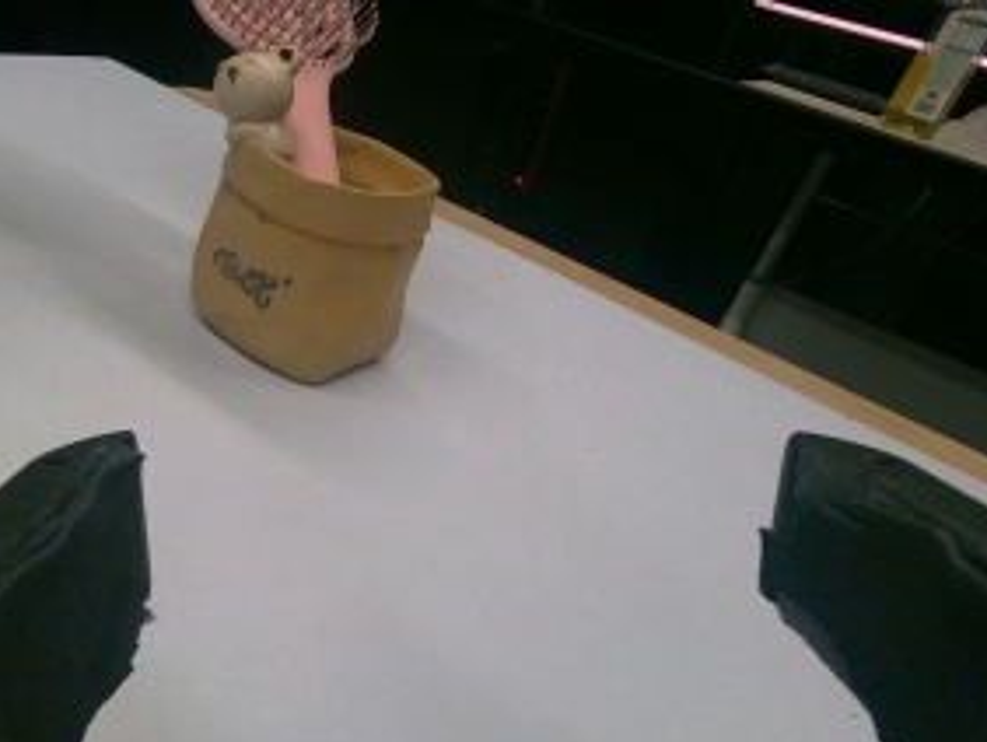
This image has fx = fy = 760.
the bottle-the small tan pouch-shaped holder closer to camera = The small tan pouch-shaped holder
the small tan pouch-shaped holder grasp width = 0.075 m
